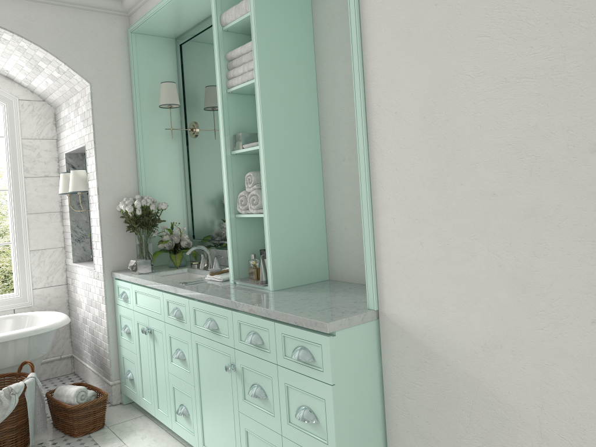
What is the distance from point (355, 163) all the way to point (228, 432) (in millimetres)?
1728

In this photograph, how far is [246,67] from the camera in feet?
10.4

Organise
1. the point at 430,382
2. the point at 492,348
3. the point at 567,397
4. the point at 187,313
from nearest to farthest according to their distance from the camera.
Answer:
1. the point at 567,397
2. the point at 492,348
3. the point at 430,382
4. the point at 187,313

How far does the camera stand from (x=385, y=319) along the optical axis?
7.74ft

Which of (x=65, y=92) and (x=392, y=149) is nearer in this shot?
(x=392, y=149)

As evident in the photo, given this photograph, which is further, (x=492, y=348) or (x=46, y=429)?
(x=46, y=429)

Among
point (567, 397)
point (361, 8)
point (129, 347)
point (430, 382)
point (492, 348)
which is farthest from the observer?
point (129, 347)

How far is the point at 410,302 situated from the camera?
224 cm

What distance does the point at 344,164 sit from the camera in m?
3.12

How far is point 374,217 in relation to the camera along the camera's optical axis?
2373mm

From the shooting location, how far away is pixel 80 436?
151 inches

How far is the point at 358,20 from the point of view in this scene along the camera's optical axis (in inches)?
93.0

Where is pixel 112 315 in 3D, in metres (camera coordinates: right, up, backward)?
(-1.59, -0.98, -4.42)

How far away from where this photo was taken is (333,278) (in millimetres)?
3259

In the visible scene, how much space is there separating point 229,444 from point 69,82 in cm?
332

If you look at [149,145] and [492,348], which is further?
[149,145]

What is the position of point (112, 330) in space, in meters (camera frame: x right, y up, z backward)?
(-1.59, -1.10, -4.41)

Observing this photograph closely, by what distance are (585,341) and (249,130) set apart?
240 centimetres

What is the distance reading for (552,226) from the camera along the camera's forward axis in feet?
5.69

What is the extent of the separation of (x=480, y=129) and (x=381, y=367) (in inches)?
46.7

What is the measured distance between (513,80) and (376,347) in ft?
4.28

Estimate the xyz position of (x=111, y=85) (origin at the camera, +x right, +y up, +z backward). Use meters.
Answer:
(-1.62, 1.00, -4.47)

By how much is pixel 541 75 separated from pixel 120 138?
3.65m
